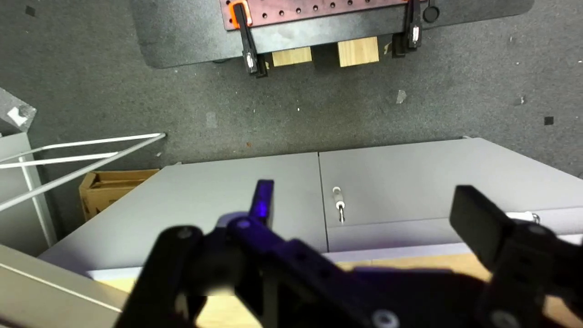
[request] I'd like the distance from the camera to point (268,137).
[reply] 119.4 centimetres
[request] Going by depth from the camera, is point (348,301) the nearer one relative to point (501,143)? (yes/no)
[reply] Yes
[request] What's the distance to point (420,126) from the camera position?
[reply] 116.4 centimetres
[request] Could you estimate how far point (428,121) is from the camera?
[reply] 115.9 centimetres
